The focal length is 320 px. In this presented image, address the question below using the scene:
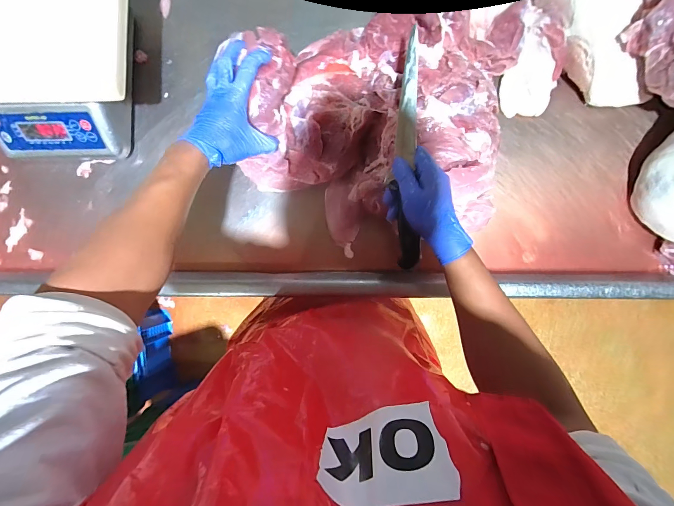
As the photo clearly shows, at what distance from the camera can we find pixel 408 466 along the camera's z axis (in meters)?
0.185

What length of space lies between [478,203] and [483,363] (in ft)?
0.772

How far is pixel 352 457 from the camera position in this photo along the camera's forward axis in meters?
0.205

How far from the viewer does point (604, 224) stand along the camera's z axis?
1.811 feet

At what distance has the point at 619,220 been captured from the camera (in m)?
0.546

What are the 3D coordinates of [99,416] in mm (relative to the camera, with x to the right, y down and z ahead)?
(-171, 117, 230)

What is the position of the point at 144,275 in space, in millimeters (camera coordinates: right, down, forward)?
(-186, 21, 309)

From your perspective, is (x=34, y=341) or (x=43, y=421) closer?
(x=43, y=421)

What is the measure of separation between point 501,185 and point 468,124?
164mm

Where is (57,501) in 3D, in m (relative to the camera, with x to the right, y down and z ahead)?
(-0.155, 0.138, 0.177)

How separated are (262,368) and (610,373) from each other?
62.17 inches

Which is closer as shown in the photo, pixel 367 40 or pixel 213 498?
pixel 213 498

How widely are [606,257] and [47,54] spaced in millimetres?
1079

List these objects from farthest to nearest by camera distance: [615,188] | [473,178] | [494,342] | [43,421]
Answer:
1. [615,188]
2. [473,178]
3. [494,342]
4. [43,421]

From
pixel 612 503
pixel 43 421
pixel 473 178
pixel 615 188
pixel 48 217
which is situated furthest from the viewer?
pixel 48 217

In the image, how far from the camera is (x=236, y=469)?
170 mm

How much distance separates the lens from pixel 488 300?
1.230 ft

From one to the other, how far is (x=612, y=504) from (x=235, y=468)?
181 mm

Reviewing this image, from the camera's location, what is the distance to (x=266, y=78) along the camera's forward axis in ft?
1.371

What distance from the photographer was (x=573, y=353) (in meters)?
1.310

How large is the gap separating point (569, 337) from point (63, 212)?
65.96 inches

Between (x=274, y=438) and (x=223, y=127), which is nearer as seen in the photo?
(x=274, y=438)

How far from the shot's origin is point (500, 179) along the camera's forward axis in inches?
21.84
